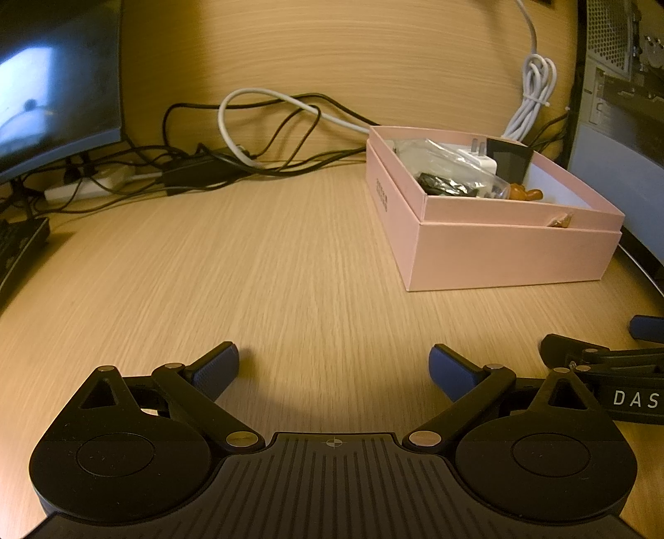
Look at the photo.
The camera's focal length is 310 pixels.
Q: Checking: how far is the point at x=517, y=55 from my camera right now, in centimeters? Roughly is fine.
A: Roughly 29cm
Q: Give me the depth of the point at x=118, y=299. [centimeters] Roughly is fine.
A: Roughly 19cm
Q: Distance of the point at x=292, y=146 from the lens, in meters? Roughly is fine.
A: Roughly 0.39m
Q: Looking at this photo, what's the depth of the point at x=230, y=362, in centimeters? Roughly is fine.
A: Roughly 13cm
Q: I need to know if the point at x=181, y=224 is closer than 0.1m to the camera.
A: Nope
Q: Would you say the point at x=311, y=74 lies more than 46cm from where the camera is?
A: Nope
